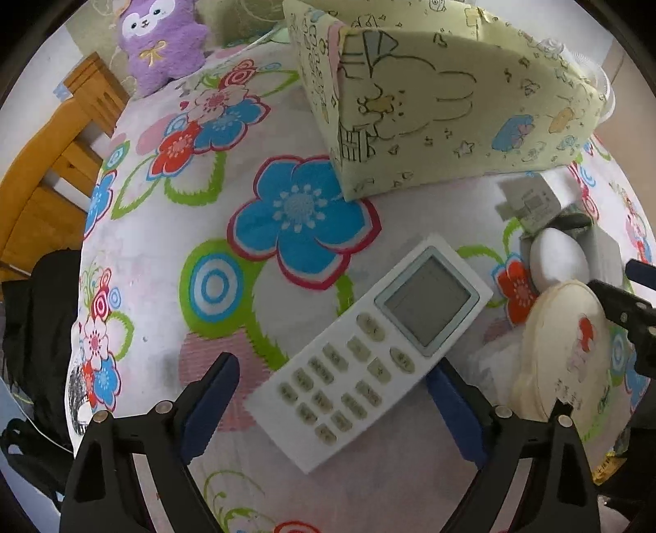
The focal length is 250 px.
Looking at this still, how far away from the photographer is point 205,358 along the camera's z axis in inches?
4.76

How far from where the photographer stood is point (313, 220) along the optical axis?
5.35 inches

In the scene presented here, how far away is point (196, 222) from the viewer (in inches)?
5.64

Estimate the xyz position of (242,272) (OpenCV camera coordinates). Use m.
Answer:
(-0.048, -0.008, 0.132)

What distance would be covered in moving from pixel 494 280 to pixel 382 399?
0.298 ft

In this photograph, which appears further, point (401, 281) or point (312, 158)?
point (312, 158)

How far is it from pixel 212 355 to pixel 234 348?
0.01m

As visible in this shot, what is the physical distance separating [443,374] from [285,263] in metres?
0.09

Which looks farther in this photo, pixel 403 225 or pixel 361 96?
pixel 403 225

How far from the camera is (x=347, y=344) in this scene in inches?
3.92

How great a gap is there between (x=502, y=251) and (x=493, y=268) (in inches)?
0.54

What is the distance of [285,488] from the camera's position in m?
0.10

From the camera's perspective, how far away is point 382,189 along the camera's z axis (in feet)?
0.42

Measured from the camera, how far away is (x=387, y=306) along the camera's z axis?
10.4cm

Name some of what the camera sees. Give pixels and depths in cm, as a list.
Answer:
- white remote [369,353]: 9.8 cm

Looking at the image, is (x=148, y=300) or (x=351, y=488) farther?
(x=148, y=300)

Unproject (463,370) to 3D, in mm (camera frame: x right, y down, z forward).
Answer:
(68, 43, 110)

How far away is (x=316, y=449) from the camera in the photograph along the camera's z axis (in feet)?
0.29
